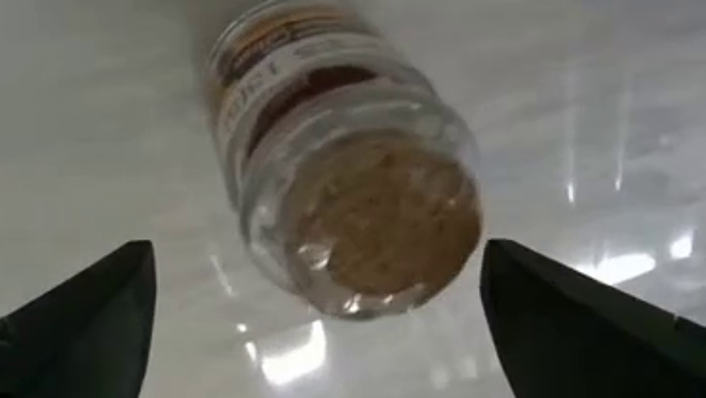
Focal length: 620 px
The distance between the lens and the point at [564, 357] is 3 inches.
Of the point at [145, 250] and the point at [598, 265], the more distant from the viewpoint is the point at [598, 265].
The point at [176, 358] is at a depth of 7 inches.
In camera coordinates, the point at [701, 225] has a depth of 8 inches.
